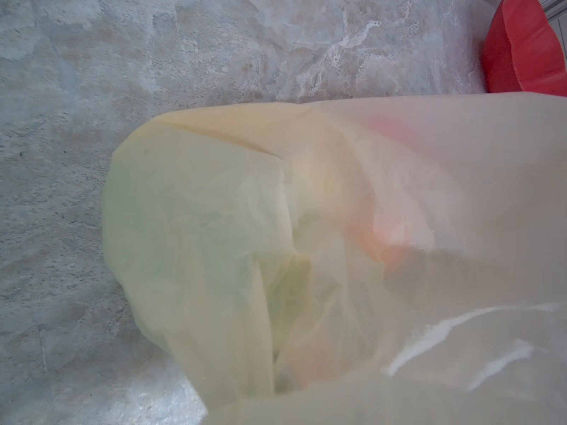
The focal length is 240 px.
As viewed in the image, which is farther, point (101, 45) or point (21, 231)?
point (101, 45)

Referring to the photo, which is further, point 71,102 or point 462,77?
point 462,77

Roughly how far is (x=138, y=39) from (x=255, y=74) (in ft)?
0.297

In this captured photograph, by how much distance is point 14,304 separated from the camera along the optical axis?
0.119 m

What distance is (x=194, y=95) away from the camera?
183mm

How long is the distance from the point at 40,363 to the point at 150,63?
7.49 inches

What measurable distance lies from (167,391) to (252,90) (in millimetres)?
222

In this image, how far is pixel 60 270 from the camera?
0.130 metres

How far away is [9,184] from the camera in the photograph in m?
0.125

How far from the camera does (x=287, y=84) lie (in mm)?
228

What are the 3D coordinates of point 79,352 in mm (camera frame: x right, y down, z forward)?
(-119, 76, 128)

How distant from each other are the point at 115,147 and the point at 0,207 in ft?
0.217

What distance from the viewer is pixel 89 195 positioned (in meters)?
0.142

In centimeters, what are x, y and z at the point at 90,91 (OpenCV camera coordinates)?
(-12.7, -7.5, 15.1)

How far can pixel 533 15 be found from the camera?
46.6 cm

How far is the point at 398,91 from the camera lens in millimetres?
308

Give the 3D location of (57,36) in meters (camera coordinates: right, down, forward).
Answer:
(-0.145, -0.106, 0.147)

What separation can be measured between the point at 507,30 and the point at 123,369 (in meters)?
0.584

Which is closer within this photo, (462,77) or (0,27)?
(0,27)

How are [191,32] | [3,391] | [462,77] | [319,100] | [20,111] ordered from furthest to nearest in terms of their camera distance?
[462,77], [319,100], [191,32], [20,111], [3,391]

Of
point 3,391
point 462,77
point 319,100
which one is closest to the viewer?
point 3,391

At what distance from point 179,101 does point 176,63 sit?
0.029m

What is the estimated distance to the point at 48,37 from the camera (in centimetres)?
14.4
